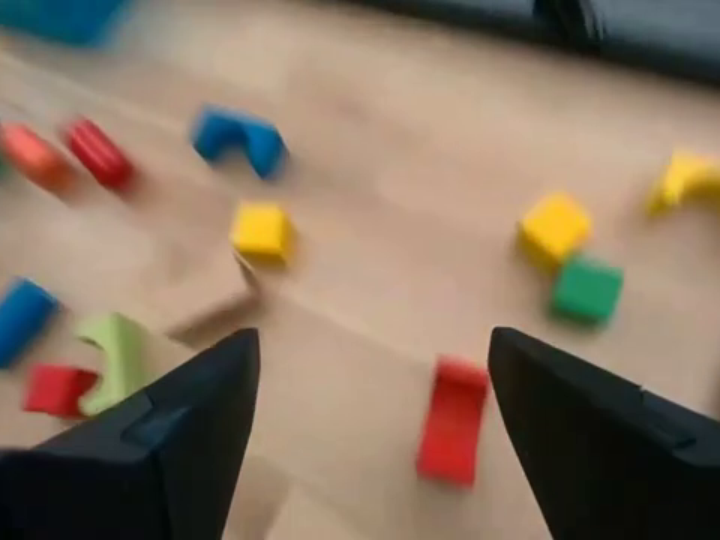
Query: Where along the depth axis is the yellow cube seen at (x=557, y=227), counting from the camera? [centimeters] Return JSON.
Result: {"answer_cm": 27.8}
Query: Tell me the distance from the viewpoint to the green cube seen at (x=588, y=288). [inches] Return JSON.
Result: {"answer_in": 10.3}
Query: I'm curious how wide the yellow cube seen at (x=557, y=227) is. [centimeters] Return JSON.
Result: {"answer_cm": 4.1}
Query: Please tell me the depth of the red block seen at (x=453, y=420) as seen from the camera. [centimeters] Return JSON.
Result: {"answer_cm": 26.7}
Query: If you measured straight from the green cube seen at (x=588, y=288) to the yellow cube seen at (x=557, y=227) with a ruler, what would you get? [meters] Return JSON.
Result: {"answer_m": 0.040}
